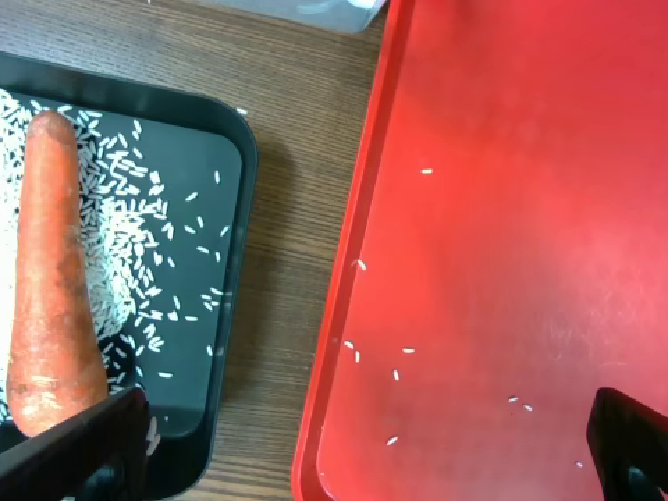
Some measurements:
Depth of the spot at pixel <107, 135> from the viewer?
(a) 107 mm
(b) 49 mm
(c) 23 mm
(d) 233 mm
d
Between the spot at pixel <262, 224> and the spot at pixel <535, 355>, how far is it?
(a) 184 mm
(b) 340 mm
a
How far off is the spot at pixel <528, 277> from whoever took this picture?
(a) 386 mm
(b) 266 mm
b
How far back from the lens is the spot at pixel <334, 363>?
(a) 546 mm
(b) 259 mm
b
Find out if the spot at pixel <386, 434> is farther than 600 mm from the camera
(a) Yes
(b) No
b
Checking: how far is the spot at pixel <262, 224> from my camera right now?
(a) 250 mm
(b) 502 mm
a
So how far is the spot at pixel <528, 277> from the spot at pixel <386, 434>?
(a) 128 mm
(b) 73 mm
a
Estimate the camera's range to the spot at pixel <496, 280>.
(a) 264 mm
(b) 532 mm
a
